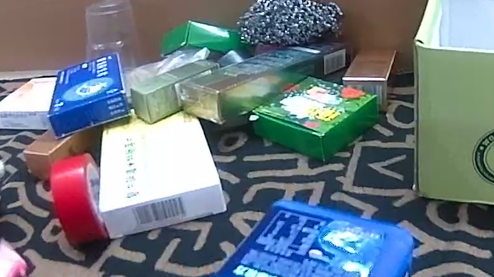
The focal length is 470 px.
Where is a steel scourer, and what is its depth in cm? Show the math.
Location: (291, 17)
Edges: (239, 17), (342, 17)
Size in pixels = 342 - 239 = 103 px
True size ≈ 8.0 cm
Depth = focal length · true size / size in pixels = 470 · 8.0 / 103 = 36.5 cm
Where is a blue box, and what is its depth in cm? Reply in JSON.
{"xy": [88, 92], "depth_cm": 29.8}
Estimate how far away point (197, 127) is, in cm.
28.4
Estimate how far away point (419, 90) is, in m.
0.201
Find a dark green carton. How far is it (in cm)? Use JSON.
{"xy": [316, 114], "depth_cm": 28.6}
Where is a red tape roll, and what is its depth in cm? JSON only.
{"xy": [75, 197], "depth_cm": 20.7}
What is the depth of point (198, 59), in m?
0.330
